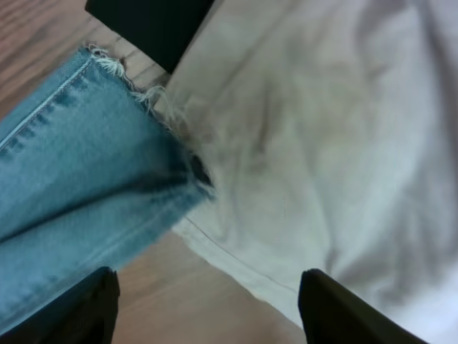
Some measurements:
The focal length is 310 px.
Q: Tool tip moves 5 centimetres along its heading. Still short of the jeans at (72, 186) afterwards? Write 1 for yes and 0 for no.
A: 1
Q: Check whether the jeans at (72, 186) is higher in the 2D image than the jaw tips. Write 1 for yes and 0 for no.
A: 1.
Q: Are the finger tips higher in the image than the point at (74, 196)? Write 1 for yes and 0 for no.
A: 0.
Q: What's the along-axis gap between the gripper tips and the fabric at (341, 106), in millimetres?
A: 103 millimetres ahead.
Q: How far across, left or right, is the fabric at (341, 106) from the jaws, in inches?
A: Roughly 2.9 inches to the right for the fabric at (341, 106).
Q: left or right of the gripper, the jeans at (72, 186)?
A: It's left for the jeans at (72, 186).
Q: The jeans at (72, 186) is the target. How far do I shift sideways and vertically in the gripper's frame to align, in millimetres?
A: To center the jeans at (72, 186) on the tool axis, the gripper moves 95 millimetres to the left and 28 millimetres down.
